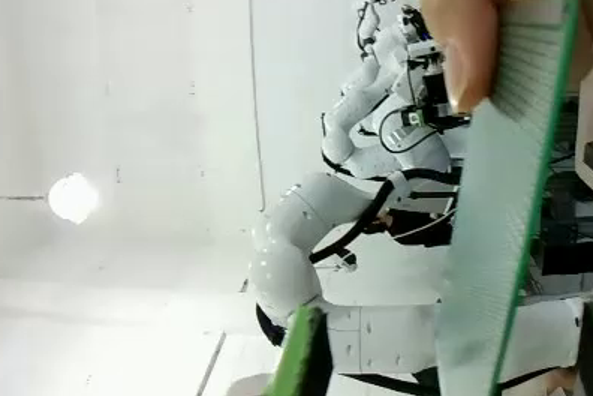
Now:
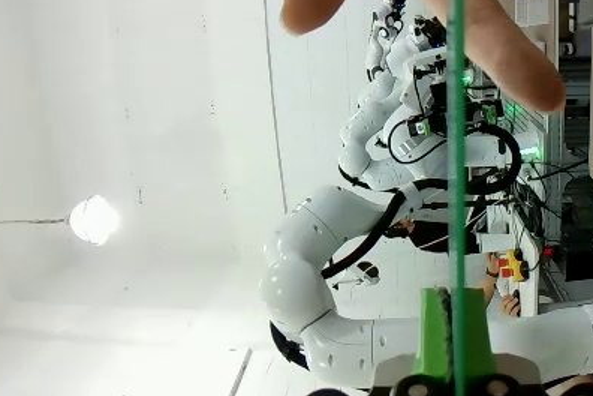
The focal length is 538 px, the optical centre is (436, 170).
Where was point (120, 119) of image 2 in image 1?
[101, 97]
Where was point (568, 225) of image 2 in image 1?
[547, 220]
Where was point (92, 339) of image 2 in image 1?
[66, 318]
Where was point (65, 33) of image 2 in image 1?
[49, 9]
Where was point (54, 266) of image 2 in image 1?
[30, 243]
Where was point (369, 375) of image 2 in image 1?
[354, 361]
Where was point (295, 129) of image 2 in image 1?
[276, 113]
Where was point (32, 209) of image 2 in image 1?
[10, 185]
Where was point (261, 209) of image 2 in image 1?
[238, 192]
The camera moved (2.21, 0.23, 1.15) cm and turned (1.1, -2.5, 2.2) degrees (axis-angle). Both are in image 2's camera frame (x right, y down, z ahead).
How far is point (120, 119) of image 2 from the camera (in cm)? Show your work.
Match in image 1: (101, 97)
Lens distortion: too large to triangulate
Depth ~ 471.3 cm
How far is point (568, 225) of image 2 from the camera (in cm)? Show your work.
Match in image 1: (547, 220)
Lens distortion: small
Corrected for the turn = (547, 220) rotated by (-1.1, 2.5, -2.2) degrees = (574, 226)
Shift in x = 574 - 568 = 6 px, too small to triangulate
Depth ~ 208.5 cm
